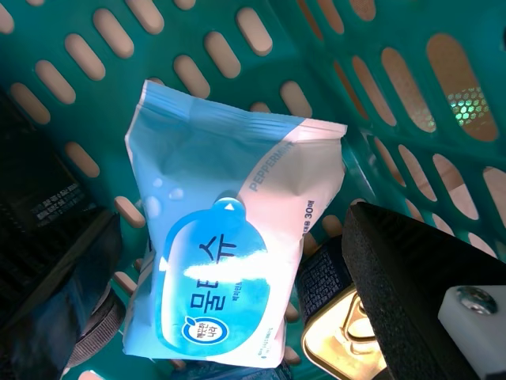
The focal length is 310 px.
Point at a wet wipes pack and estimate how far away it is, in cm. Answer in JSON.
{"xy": [213, 276], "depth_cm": 12.2}
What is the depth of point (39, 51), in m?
0.144
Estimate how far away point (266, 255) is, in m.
0.120
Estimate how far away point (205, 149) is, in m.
0.119
